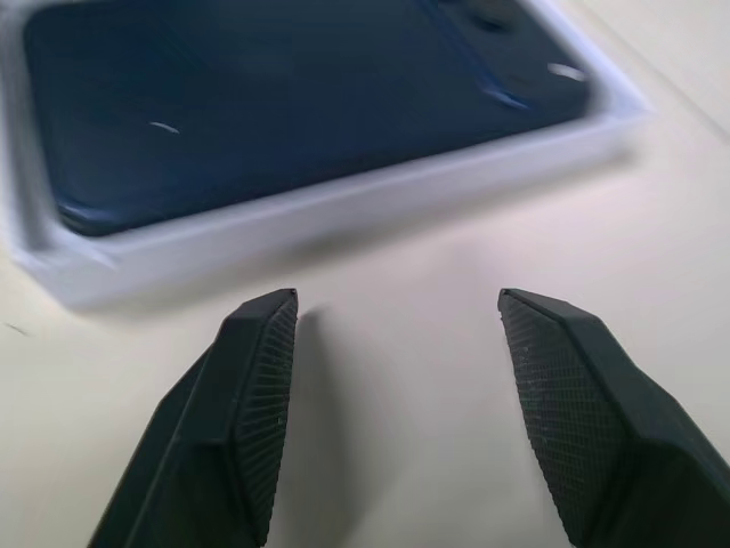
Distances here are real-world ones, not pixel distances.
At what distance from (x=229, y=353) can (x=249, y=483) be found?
0.062 feet

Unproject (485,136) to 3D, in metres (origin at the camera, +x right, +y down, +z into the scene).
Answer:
(0.035, -0.038, 0.124)

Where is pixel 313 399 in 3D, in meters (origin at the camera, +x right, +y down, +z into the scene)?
(-0.010, 0.026, 0.094)

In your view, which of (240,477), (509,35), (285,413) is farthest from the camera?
(509,35)

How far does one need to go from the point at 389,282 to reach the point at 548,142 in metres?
0.07

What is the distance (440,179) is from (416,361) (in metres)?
0.05

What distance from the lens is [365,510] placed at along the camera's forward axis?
8.3 cm

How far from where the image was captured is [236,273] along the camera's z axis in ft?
0.36

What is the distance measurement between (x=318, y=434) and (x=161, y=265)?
0.05 m

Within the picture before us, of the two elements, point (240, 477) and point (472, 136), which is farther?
point (472, 136)

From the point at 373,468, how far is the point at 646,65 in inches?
7.70

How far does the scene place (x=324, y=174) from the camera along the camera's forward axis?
0.11 metres

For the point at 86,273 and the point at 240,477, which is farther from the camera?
the point at 86,273

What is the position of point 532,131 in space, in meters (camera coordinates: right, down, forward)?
(0.051, -0.042, 0.132)

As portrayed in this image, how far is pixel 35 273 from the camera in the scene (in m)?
0.09

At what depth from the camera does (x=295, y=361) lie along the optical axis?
9.9cm

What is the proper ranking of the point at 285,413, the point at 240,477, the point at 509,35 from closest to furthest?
1. the point at 240,477
2. the point at 285,413
3. the point at 509,35

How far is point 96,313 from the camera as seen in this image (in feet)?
0.33

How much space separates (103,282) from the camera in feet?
0.33

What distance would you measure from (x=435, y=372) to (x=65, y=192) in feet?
0.29

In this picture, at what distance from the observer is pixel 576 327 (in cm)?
7.2

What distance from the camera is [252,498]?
0.210 ft

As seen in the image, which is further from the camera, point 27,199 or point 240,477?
point 27,199
